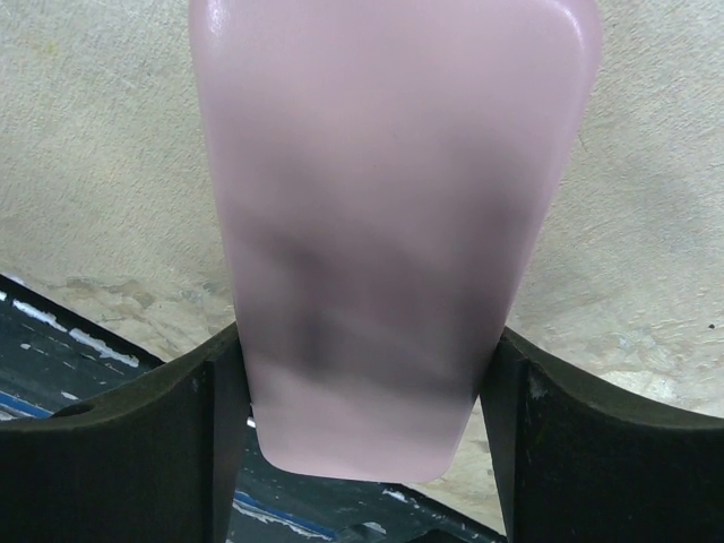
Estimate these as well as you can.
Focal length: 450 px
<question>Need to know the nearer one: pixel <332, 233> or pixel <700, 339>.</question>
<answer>pixel <332, 233></answer>
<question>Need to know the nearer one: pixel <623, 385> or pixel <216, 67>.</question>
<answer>pixel <216, 67></answer>
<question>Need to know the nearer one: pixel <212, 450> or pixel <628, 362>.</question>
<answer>pixel <212, 450></answer>
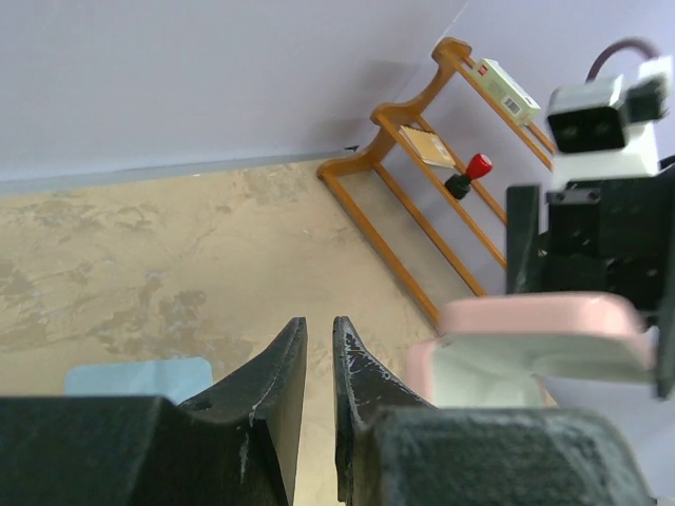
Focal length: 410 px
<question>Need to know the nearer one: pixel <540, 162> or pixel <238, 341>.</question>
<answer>pixel <238, 341></answer>
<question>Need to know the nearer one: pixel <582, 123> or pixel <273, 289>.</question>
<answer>pixel <582, 123></answer>
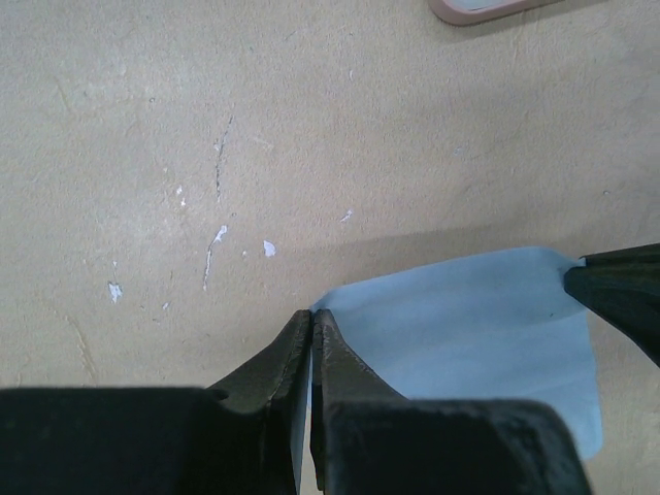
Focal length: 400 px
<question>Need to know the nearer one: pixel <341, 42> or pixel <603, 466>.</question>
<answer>pixel <341, 42></answer>
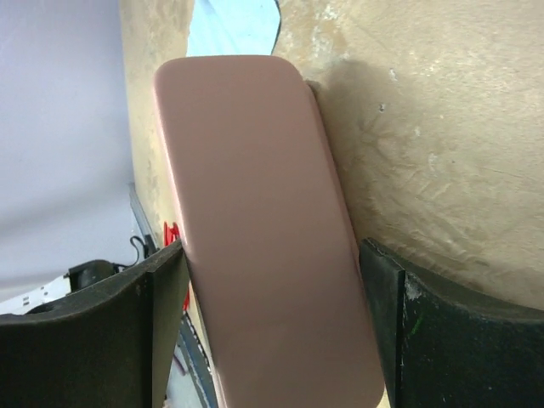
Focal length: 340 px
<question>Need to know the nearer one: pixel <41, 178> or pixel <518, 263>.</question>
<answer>pixel <518, 263></answer>
